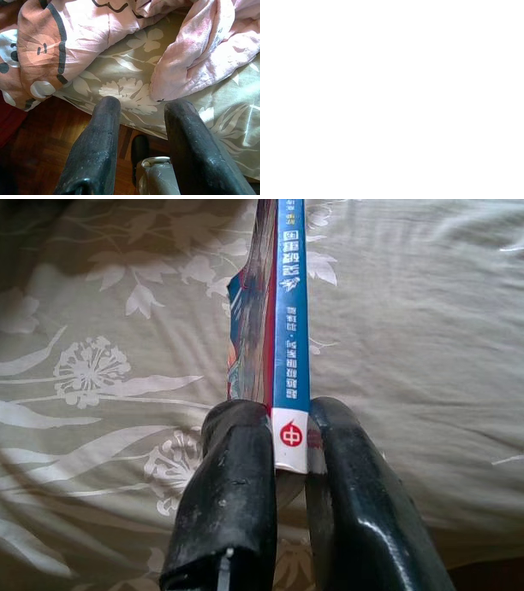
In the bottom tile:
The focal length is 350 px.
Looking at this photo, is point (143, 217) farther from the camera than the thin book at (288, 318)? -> Yes.
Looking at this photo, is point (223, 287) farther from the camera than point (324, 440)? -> Yes.
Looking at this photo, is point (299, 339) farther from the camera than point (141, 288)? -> No.
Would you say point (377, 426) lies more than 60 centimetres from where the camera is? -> No.
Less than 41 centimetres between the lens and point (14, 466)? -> Yes.
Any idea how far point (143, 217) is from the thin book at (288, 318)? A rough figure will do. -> About 29 centimetres.
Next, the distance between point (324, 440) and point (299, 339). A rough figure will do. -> About 4 centimetres.
